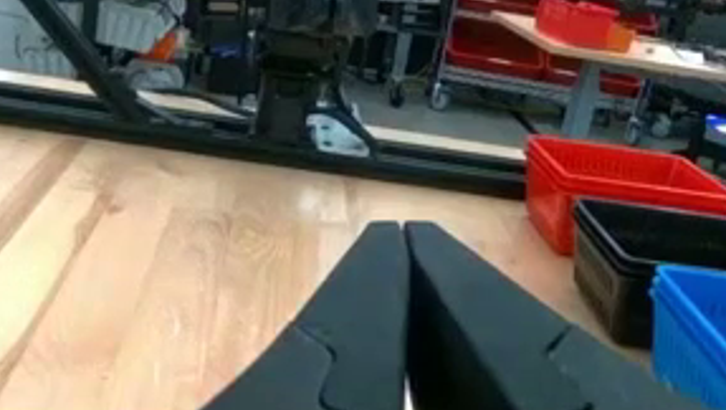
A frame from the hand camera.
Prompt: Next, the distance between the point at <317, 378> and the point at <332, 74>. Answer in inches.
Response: Around 27.6 inches, point to point.

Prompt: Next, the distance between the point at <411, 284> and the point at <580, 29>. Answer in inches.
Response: Around 100.6 inches, point to point.

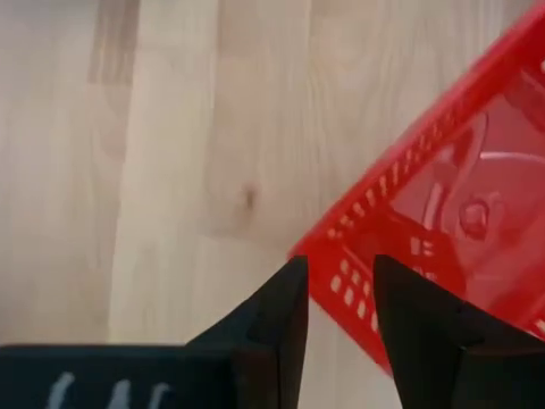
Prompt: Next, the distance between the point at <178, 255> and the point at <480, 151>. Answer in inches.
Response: Around 6.2 inches, point to point.

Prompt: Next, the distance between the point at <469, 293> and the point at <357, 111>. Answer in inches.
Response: Around 4.0 inches, point to point.

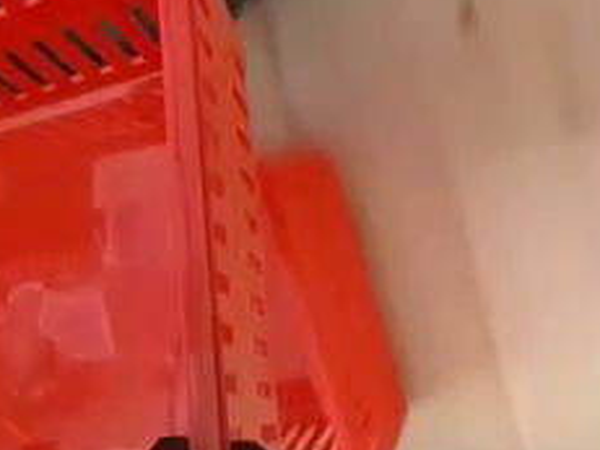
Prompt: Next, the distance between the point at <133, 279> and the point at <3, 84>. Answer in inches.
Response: Around 1.9 inches, point to point.

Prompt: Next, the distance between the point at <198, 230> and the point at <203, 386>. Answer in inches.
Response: Around 0.7 inches, point to point.

